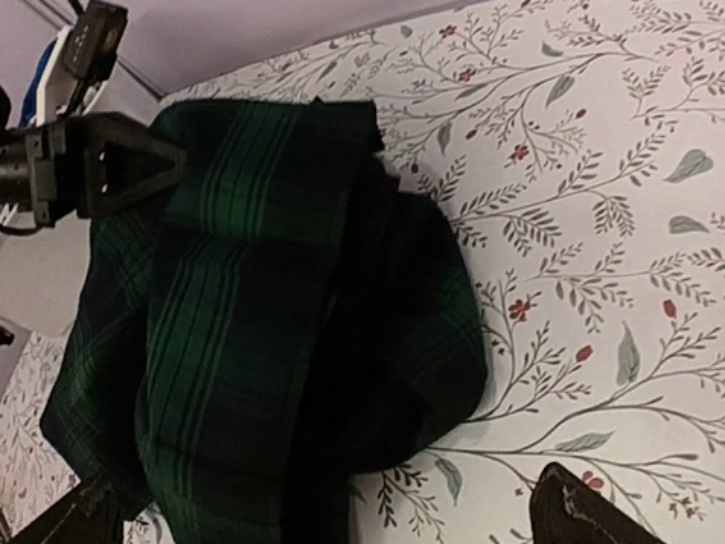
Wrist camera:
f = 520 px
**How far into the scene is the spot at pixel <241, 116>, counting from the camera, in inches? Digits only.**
10.9

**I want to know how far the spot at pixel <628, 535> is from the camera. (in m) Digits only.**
0.068

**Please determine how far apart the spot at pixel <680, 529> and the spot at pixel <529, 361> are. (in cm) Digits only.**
11.9

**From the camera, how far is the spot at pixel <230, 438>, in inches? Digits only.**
8.5

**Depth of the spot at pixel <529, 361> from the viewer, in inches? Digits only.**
10.5

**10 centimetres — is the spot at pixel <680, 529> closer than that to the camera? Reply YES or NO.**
NO

